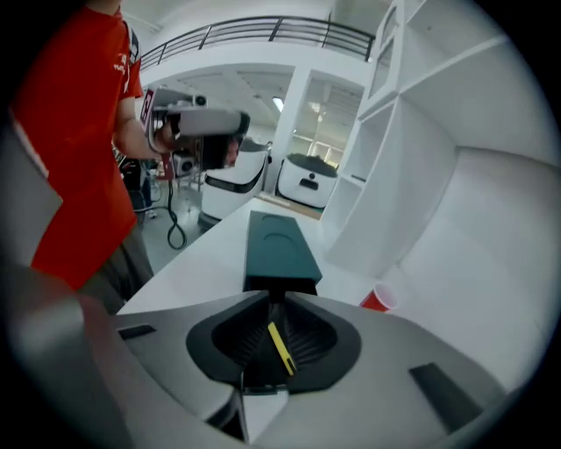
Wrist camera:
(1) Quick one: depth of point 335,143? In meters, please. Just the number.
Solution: 4.12
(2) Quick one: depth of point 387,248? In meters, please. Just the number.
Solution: 0.33
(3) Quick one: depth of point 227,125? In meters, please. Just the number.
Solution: 0.10
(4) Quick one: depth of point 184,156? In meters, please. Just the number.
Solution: 0.14
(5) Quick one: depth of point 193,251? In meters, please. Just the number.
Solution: 0.28
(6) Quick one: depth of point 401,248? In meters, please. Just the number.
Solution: 0.32
